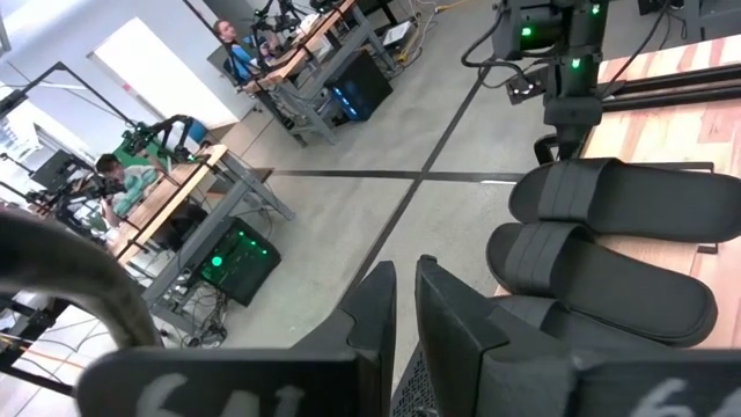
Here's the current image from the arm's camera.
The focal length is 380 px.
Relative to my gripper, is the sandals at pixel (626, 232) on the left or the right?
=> right
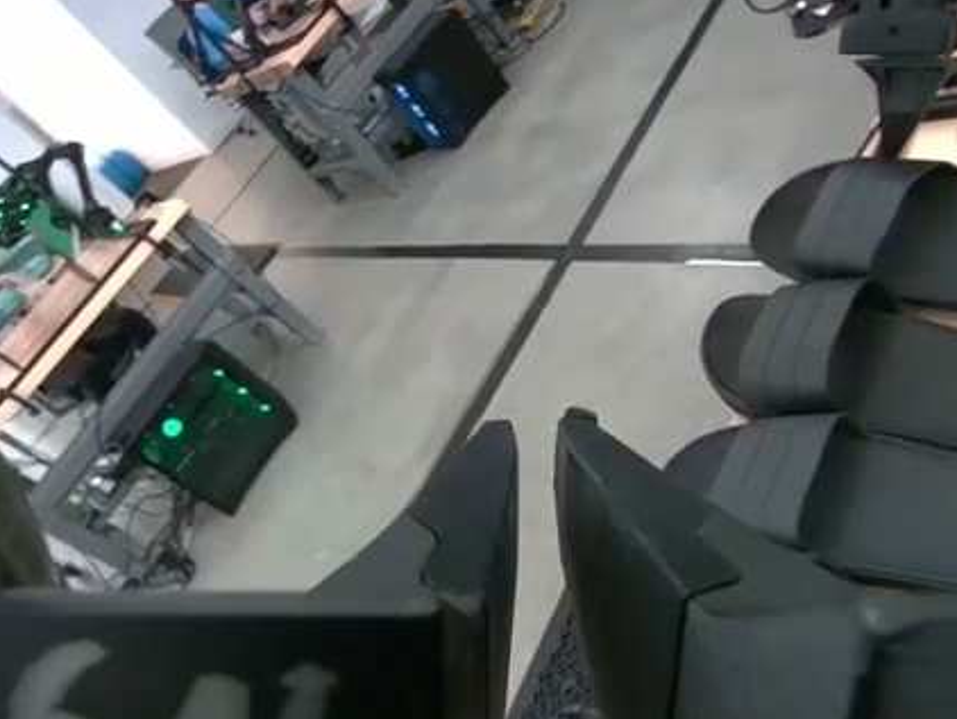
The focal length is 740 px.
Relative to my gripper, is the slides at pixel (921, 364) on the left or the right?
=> right
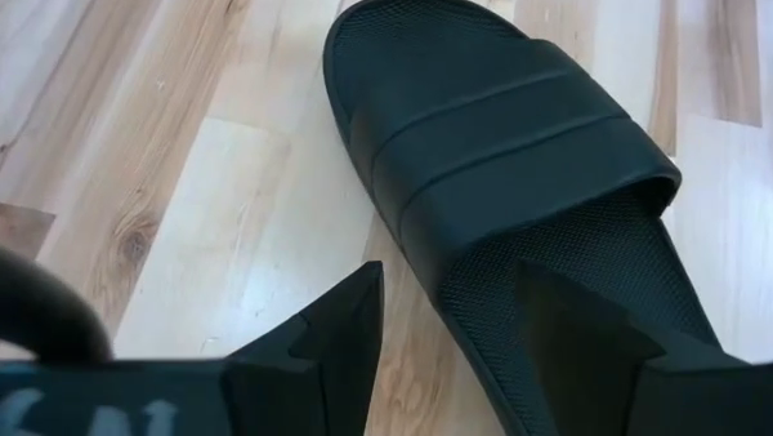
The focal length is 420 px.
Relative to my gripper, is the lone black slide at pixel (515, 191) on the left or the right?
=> right
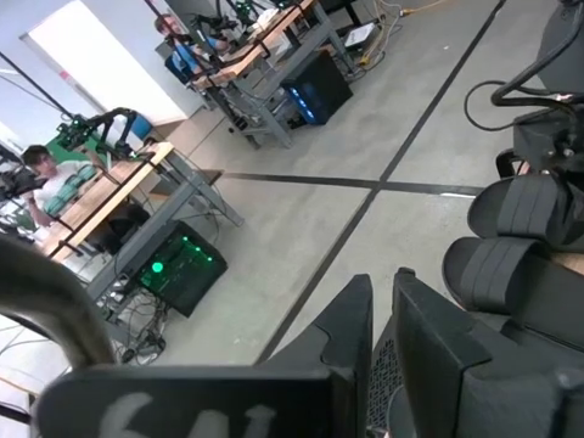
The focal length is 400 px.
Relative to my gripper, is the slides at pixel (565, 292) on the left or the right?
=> right
